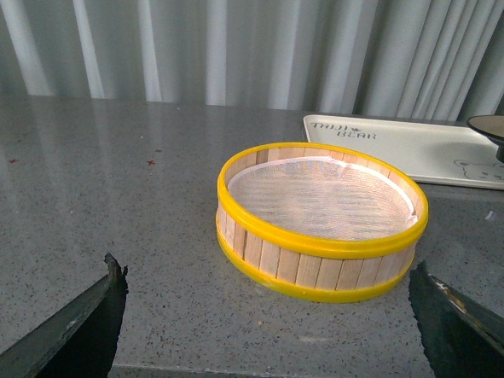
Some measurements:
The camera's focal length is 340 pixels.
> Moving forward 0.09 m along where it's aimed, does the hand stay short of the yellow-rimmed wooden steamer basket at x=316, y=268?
yes
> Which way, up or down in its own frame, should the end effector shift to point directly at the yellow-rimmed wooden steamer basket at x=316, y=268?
down
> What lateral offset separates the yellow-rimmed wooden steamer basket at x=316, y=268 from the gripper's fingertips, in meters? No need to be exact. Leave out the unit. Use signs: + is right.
0.06
